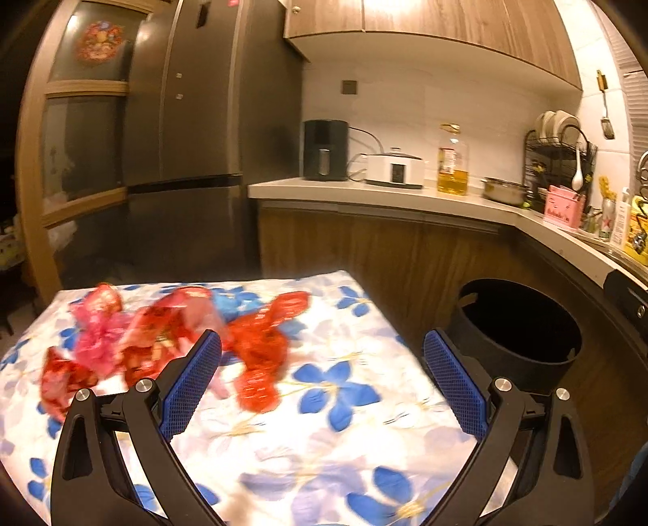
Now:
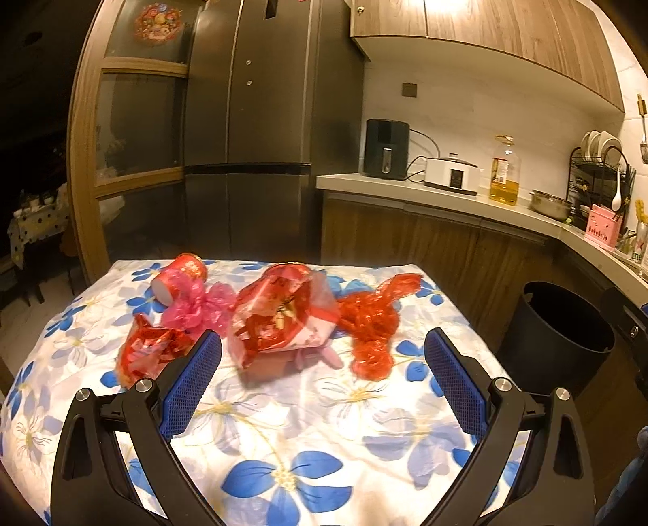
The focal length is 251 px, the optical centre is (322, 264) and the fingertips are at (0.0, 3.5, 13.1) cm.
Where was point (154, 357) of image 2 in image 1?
[64, 387]
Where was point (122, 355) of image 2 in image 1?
[41, 385]
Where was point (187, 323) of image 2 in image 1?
[91, 354]
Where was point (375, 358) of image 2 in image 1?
[252, 390]
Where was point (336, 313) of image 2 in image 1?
[224, 339]
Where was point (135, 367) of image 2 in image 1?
[51, 396]
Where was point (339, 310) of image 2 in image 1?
[230, 335]
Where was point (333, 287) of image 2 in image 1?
[228, 308]
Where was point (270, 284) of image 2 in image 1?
[143, 315]
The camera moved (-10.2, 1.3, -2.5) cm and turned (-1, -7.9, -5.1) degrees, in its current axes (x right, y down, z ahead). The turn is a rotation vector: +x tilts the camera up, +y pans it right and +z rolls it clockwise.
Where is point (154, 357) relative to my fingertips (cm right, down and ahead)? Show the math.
Same point in image 1: (64, 387)
Lens distortion: too large to triangulate
Estimated depth ≈ 18.9 cm
Right of the camera ≈ -16.1 cm
Down from the camera ≈ 8.9 cm
Offset = (right, down, depth) − fingertips = (-16.1, 8.9, 18.9) − (0.0, 3.5, 13.1) = (-16.1, 5.4, 5.8) cm
Would closing now pinch that exact spot? no
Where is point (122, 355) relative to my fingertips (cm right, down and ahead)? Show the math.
Same point in image 1: (41, 385)
Lens distortion: too large to triangulate
Estimated depth ≈ 17.2 cm
Right of the camera ≈ -19.2 cm
Down from the camera ≈ 8.7 cm
Offset = (right, down, depth) − fingertips = (-19.2, 8.7, 17.2) − (0.0, 3.5, 13.1) = (-19.2, 5.2, 4.1) cm
Would closing now pinch that exact spot? no
